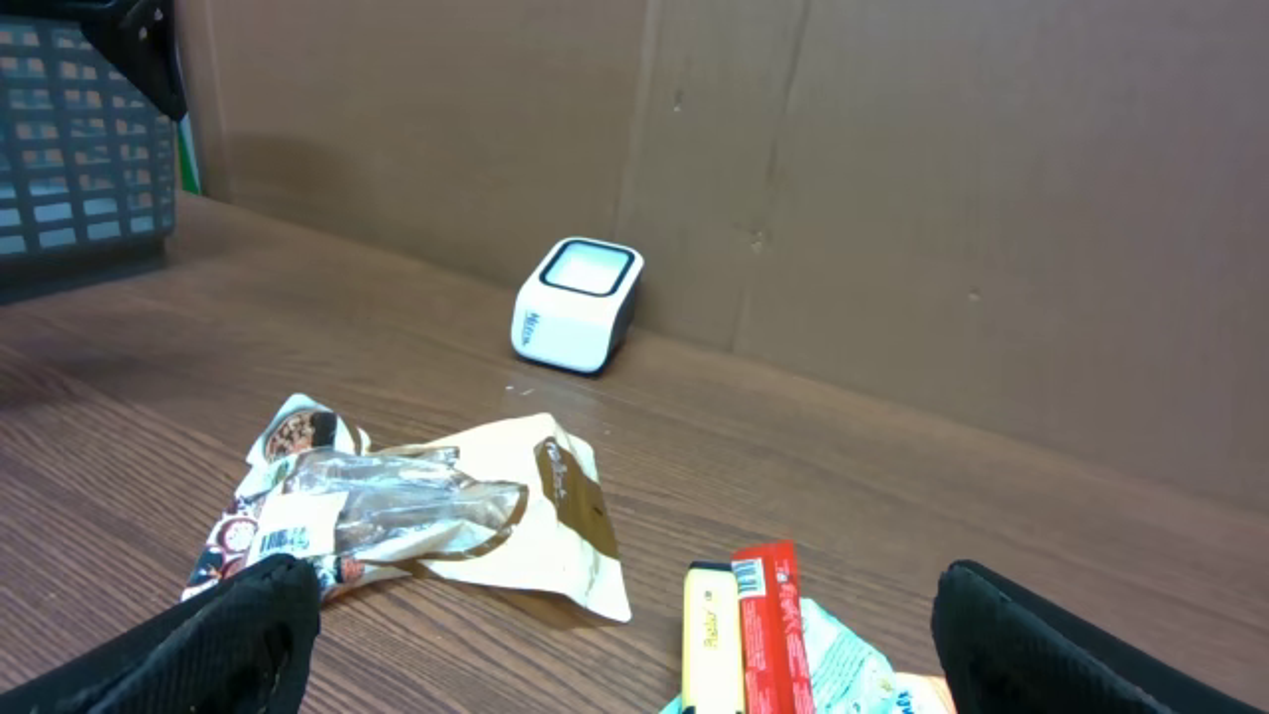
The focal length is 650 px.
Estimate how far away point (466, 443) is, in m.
0.396
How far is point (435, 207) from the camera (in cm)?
76.5
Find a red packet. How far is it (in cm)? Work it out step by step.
Pixel: (764, 564)
Edges: (743, 632), (802, 627)
Apparent span = sqrt((802 - 743)**2 + (632 - 627)**2) = 59 px
True span ~ 2.7 cm
Distance = focal length * true span / apparent span = 650 * 2.7 / 59 = 29.7 cm
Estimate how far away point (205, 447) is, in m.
0.406
